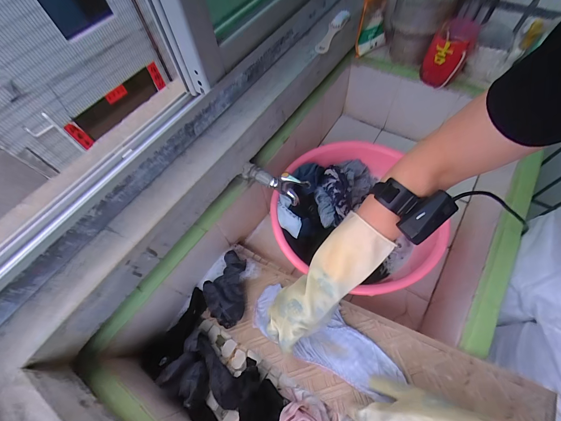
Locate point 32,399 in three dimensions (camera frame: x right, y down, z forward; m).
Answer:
(-0.295, 0.225, 0.312)

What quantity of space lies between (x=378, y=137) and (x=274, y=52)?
0.511m

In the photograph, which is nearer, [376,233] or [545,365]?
[376,233]

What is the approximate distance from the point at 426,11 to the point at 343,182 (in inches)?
17.70

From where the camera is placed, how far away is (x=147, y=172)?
43.4cm

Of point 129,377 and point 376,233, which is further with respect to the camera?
point 129,377

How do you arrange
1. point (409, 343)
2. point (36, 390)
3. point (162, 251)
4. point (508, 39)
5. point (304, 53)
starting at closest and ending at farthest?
1. point (36, 390)
2. point (409, 343)
3. point (162, 251)
4. point (304, 53)
5. point (508, 39)

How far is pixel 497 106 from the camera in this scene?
0.841 ft

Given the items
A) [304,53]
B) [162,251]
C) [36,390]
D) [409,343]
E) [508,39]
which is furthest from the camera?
[508,39]

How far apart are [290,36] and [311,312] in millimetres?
606

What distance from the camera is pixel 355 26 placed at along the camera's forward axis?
69.7 centimetres

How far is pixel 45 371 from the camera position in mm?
353

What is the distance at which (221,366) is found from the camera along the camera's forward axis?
0.495 m

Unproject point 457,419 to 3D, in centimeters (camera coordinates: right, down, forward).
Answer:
(19.3, 22.8, 28.6)

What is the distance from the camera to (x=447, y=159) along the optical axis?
1.019 ft

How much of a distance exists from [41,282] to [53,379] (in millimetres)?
130

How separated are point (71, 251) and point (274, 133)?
442 millimetres

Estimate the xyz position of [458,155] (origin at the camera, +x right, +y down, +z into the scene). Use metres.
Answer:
(0.203, -0.063, 0.300)

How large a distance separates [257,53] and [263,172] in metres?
0.244

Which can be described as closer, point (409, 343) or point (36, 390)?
point (36, 390)

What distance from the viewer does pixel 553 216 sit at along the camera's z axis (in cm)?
45.0

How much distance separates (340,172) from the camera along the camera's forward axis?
66.0 centimetres

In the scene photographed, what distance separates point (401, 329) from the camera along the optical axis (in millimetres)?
437
